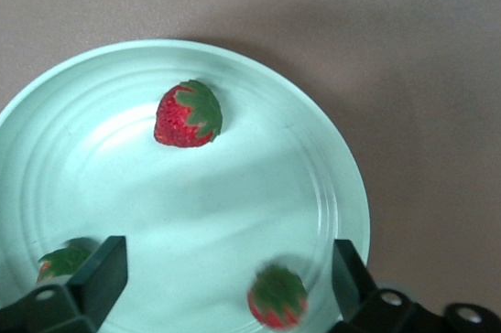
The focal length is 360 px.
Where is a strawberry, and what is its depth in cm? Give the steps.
Pixel: (188, 112)
Edge pixels: (184, 146), (195, 79)
Apparent span = sqrt((195 - 184)**2 + (146 - 79)**2) = 68 px
Physical span ~ 3.2 cm
Depth = focal length * physical span / apparent span = 360 * 3.2 / 68 = 16.9 cm
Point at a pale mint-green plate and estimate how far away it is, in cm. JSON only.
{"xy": [71, 165], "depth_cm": 18.9}
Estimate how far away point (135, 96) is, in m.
0.180
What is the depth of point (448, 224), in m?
0.204
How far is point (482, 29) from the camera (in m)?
0.182
